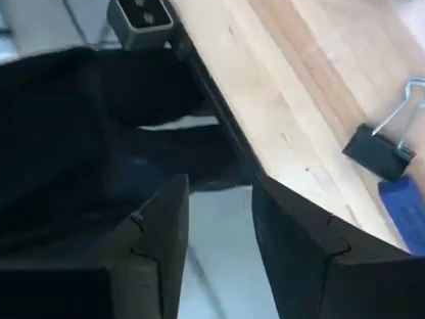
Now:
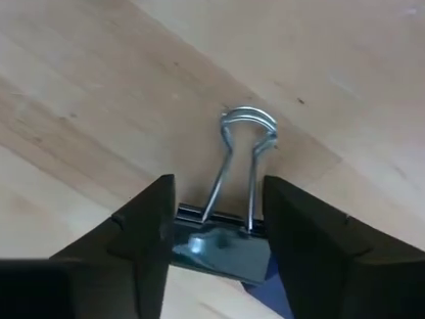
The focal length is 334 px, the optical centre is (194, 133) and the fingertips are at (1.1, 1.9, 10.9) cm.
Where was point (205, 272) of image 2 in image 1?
[365, 167]
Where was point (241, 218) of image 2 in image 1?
[394, 141]
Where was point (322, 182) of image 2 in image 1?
out of view
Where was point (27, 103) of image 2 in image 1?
[316, 48]
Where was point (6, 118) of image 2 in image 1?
[301, 52]
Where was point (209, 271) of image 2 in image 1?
[368, 167]
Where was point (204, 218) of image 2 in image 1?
[373, 134]
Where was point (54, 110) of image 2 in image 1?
[328, 56]
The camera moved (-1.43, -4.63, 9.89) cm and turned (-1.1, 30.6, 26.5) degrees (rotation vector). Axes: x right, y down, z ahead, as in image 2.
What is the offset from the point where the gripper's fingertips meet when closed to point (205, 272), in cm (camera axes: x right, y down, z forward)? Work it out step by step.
Match in image 1: (365, 167)
Lens distortion: small
Corrected for the turn = (365, 167) rotated by (1.1, -30.6, -26.5) degrees = (175, 125)
Disparity in y = 125 − 272 = -147 px
Pixels from centre = 125 − 133 = -8 px
Depth = (focal length × move down − pixels from centre × move ahead) / disparity = (334 × (-4.63) − (-8) × 9.89) / (-147) = (-1546.42 − (-79.12)) / (-147) = -1467.3 / (-147) = 10.0 cm
Right of the camera = (x − centre x) × depth / focal length = (205 − 194) × 10.0 / 334 = 0.3 cm
Down from the camera = (y − centre y) × depth / focal length = (272 − 133) × 10.0 / 334 = 4.2 cm
Offset = (right, down, depth) − fingertips = (0.3, 4.2, 10.0) − (1.1, 1.9, 10.9) = (-0.8, 2.3, -0.9) cm
If I closed now, would that point be between the fingertips? no
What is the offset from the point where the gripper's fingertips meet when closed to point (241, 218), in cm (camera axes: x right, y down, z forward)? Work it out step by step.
Match in image 1: (394, 141)
Lens distortion: small
Corrected for the turn = (394, 141) rotated by (1.1, -30.6, -26.5) degrees = (186, 94)
Disparity in y = 94 − 218 = -124 px
Pixels from centre = 94 − 133 = -39 px
Depth = (focal length × move down − pixels from centre × move ahead) / disparity = (334 × (-4.63) − (-39) × 9.89) / (-124) = (-1546.42 − (-385.71)) / (-124) = -1160.71 / (-124) = 9.4 cm
Right of the camera = (x − centre x) × depth / focal length = (241 − 194) × 9.4 / 334 = 1.3 cm
Down from the camera = (y − centre y) × depth / focal length = (218 − 133) × 9.4 / 334 = 2.4 cm
Offset = (right, down, depth) − fingertips = (1.3, 2.4, 9.4) − (1.1, 1.9, 10.9) = (0.2, 0.5, -1.5) cm
If I closed now, would that point be between the fingertips? yes
